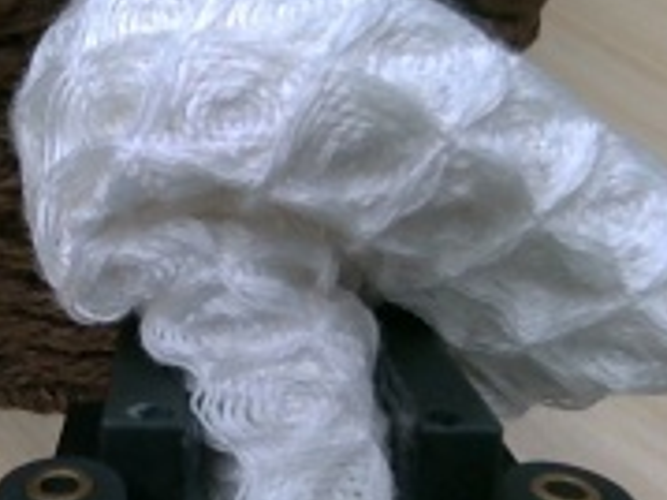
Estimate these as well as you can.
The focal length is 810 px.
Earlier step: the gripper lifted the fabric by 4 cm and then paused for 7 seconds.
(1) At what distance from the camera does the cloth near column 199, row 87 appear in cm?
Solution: approximately 6.4 centimeters
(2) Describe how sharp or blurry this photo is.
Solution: somewhat blurry and low resolution
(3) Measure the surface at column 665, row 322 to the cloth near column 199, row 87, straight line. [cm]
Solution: approximately 4.8 centimeters
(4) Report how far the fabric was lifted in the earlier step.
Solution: 4 cm
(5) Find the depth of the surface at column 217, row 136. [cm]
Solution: approximately 6.7 centimeters
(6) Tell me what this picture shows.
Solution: A white, patterned, lacy fabric is bunched up between the dark jaws of a gripper, with a brown textured material and a pale surface behind it.
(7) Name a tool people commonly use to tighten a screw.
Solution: a screwdriver
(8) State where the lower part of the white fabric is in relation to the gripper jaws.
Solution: The lower part of the white fabric is between the two dark jaws.
